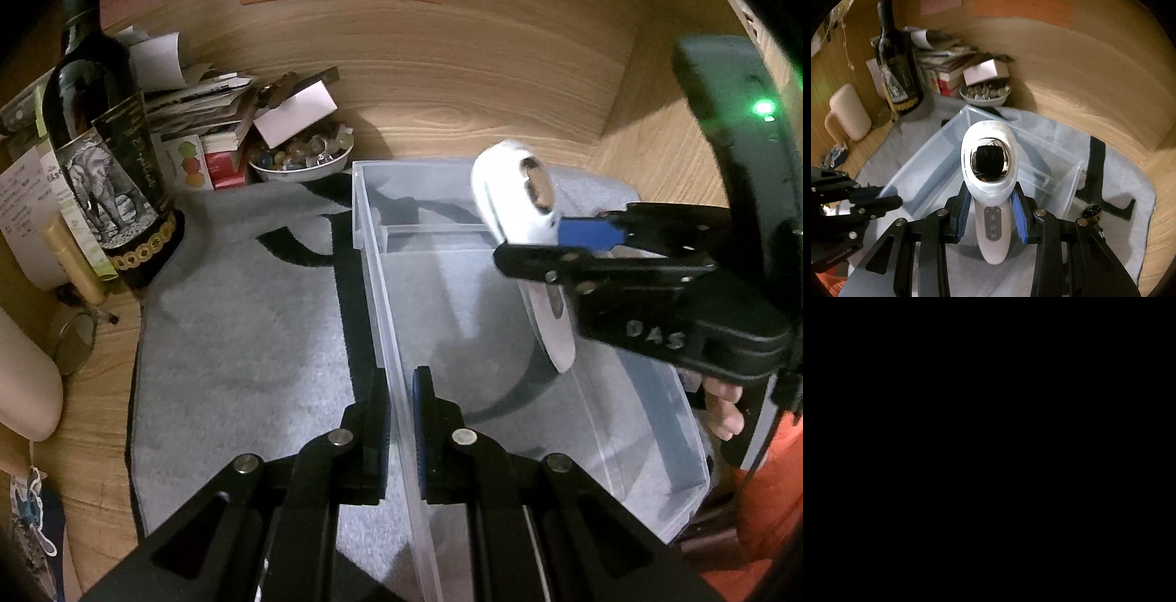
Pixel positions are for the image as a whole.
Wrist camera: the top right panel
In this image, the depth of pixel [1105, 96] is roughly 21.6 cm.
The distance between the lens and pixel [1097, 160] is 21.2 cm.
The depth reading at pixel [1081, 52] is 18.6 cm.
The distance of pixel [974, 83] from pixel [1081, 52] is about 23.0 cm.
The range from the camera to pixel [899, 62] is 17.2 cm.
